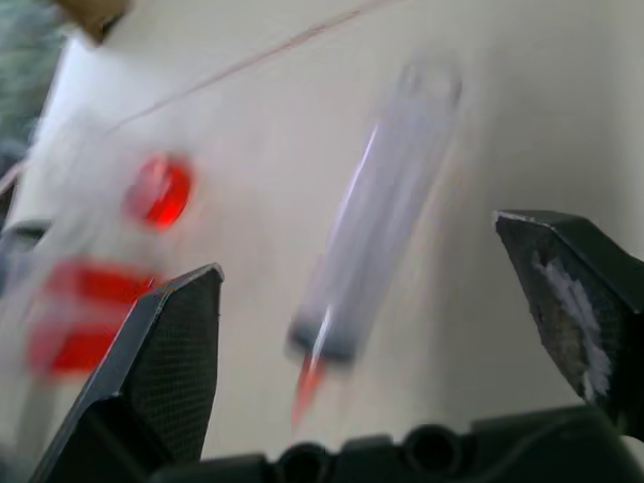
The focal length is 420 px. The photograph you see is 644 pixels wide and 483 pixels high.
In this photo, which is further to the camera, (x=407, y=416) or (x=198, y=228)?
(x=198, y=228)

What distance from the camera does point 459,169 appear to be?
19.2cm

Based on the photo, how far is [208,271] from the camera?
3.80 inches

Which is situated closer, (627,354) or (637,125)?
(627,354)

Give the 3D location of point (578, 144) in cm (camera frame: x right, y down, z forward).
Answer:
(10.3, -3.9, 16.8)

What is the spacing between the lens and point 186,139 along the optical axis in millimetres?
348

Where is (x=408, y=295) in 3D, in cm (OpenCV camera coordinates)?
(3.9, 2.4, 18.9)

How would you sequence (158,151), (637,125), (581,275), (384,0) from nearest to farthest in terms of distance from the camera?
(581,275), (637,125), (384,0), (158,151)

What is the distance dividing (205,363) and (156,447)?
0.022 metres

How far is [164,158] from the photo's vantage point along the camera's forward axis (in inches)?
13.33

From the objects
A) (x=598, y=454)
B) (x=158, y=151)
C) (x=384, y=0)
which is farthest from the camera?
(x=158, y=151)

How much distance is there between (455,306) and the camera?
0.583 feet

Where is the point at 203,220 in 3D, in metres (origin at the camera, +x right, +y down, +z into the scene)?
(-0.085, -0.015, 0.301)

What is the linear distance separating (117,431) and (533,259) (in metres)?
0.080

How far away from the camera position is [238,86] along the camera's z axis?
1.089ft

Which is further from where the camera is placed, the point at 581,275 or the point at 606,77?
the point at 606,77

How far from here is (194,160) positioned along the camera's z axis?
332 mm

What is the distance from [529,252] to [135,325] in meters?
0.076

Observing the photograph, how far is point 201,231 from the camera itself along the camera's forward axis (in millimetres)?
299

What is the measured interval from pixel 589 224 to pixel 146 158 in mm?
370

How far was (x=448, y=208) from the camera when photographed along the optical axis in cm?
19.0

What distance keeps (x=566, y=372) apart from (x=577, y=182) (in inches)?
4.51
